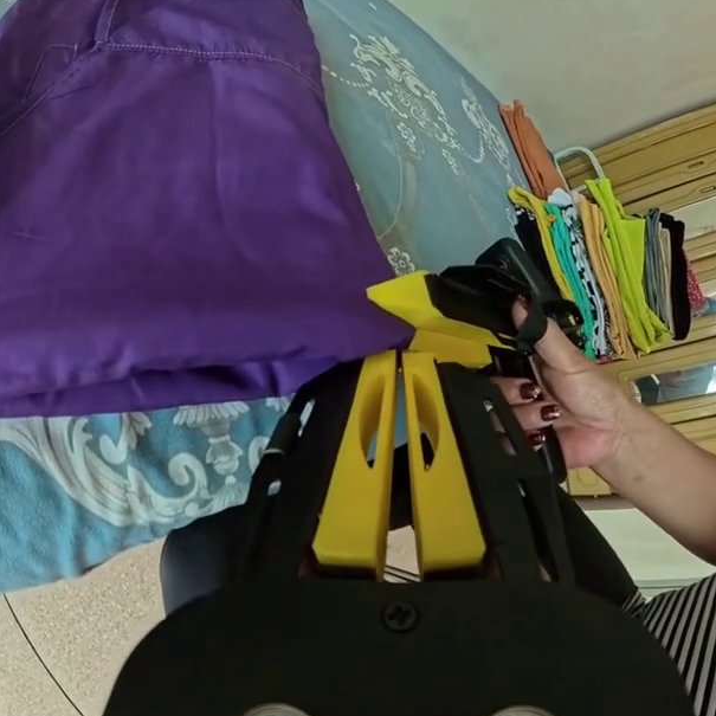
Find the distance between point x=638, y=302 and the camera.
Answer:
Roughly 594 mm.
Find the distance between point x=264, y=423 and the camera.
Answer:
Roughly 240 mm.
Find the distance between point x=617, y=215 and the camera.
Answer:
Roughly 607 mm.
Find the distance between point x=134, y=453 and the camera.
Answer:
Roughly 178 mm.
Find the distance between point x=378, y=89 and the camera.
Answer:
Roughly 501 mm.
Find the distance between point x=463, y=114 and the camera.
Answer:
Roughly 773 mm.
